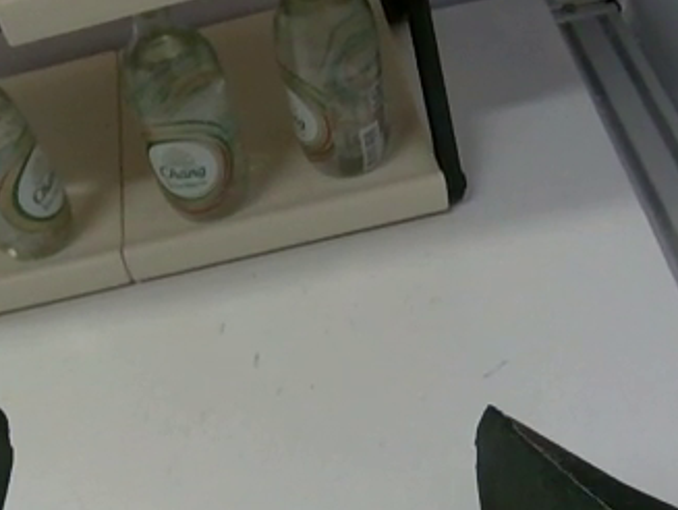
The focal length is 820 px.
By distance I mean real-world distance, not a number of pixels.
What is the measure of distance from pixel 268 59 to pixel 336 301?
9.07 inches

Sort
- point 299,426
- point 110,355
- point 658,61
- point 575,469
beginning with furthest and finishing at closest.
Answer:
point 658,61 > point 110,355 > point 299,426 > point 575,469

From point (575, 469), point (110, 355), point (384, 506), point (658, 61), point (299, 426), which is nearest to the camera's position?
point (575, 469)

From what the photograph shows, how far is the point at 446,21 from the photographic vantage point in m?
0.723

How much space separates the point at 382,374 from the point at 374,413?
0.092 feet

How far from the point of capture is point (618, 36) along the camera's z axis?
706 mm

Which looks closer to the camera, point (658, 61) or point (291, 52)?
point (291, 52)

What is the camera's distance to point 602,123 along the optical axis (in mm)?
623

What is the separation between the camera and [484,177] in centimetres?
60.5

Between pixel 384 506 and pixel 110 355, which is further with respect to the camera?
pixel 110 355

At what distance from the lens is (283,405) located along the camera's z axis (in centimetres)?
50.3

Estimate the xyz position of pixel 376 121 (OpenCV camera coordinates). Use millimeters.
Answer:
(23, -88, 558)

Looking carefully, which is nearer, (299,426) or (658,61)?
(299,426)

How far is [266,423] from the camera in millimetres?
497

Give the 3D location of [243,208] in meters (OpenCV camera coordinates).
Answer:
(-0.068, -0.032, 0.577)

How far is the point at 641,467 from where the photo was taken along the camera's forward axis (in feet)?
1.488

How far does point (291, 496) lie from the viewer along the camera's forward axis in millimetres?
464

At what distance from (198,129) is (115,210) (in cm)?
12.0

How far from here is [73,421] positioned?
514 millimetres

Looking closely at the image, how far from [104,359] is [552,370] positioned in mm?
292

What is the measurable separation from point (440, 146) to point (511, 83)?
0.124m

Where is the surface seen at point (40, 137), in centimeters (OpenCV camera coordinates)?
(-24.7, -9.7, 66.2)

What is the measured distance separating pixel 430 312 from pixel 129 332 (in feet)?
0.675
